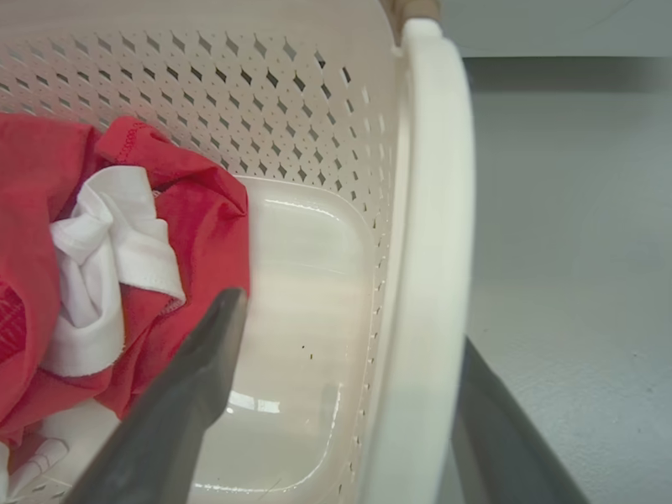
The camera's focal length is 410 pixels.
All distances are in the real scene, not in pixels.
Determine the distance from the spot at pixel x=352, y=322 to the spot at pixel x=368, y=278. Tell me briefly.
Approximately 2.3 centimetres.
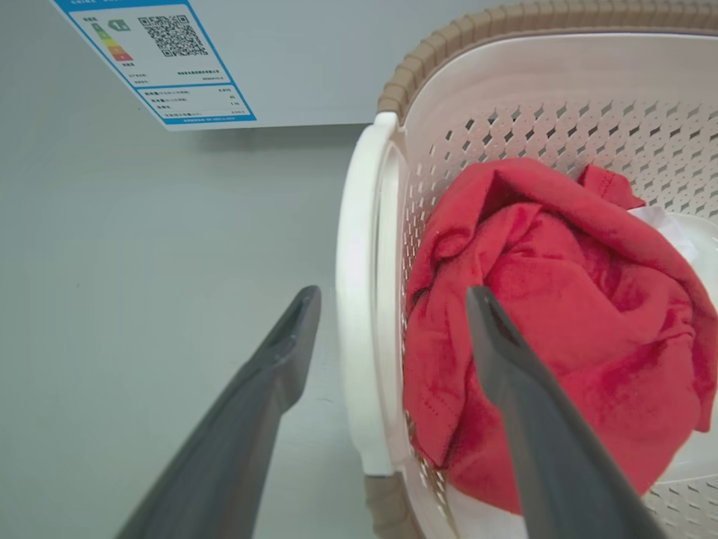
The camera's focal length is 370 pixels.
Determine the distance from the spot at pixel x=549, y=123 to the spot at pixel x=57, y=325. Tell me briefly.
Approximately 36.7 centimetres.
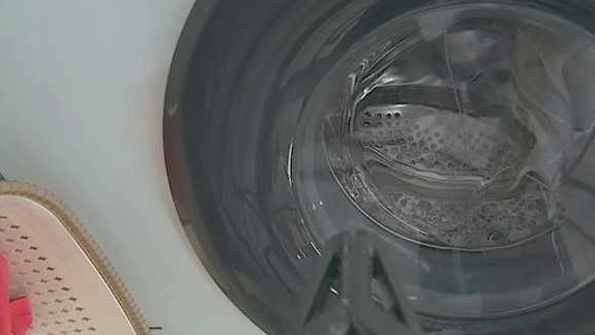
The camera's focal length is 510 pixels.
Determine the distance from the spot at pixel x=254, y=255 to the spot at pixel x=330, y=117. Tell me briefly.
Approximately 14.3 centimetres.
